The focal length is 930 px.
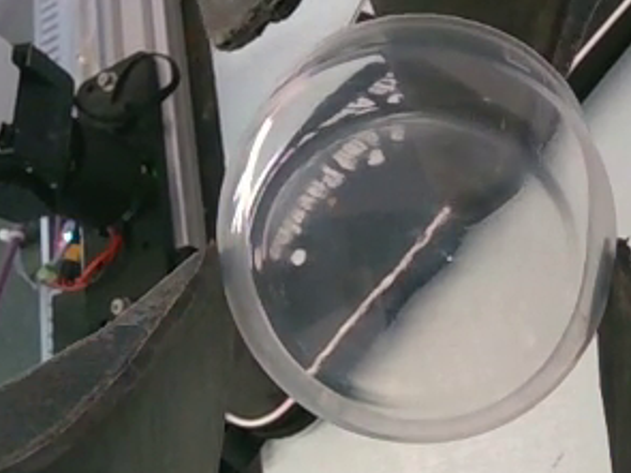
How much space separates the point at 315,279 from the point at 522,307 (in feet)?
0.105

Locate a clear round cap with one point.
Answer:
(413, 221)

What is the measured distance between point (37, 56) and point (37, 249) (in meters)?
0.183

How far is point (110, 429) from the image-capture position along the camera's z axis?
0.282 ft

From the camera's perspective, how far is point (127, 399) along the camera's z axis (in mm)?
92

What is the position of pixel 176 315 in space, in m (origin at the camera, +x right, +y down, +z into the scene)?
(-0.016, 0.009, 0.117)

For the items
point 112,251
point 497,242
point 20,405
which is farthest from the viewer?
point 112,251

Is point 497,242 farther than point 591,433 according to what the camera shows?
No

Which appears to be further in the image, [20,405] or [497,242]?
[497,242]

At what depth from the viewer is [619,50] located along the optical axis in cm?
45.5

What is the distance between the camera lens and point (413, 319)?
142 mm

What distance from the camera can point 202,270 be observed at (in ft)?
0.449

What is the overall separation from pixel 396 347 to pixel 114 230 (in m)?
0.507

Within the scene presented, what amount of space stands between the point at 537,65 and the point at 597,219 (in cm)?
2.5

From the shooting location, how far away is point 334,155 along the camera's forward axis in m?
0.140

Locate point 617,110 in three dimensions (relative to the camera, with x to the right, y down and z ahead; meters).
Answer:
(0.159, -0.066, 0.465)

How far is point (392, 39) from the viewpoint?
5.34 inches

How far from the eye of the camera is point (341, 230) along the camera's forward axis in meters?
0.141
